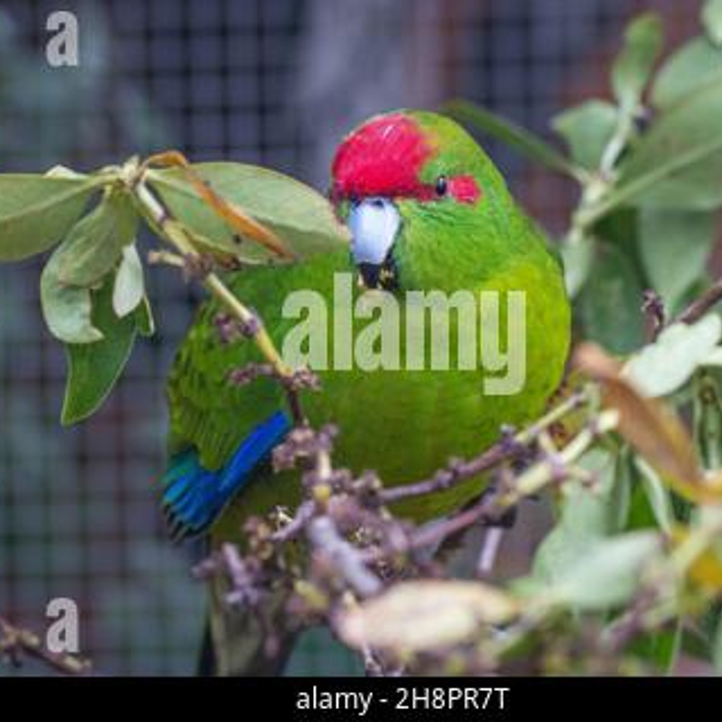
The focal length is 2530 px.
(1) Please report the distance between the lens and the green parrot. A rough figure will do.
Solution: 51 cm.
